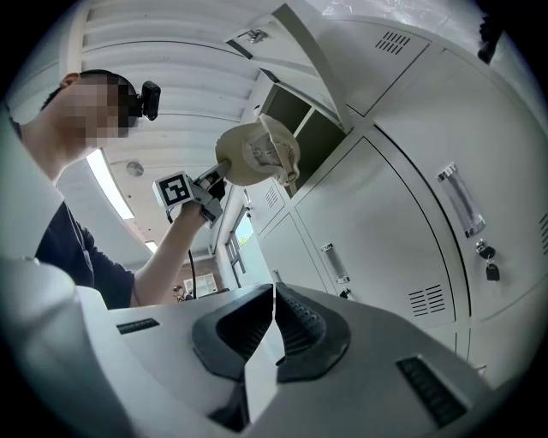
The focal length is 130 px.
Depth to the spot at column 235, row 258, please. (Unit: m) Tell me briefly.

Depth: 3.331 meters.

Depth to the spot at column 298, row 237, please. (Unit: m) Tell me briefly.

Depth: 0.405 meters.

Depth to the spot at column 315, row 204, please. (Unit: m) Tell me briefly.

Depth: 0.338 meters.

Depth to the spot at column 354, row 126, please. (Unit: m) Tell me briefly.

Depth: 0.216 meters.

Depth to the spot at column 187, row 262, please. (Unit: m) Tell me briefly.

Depth: 3.704 meters.

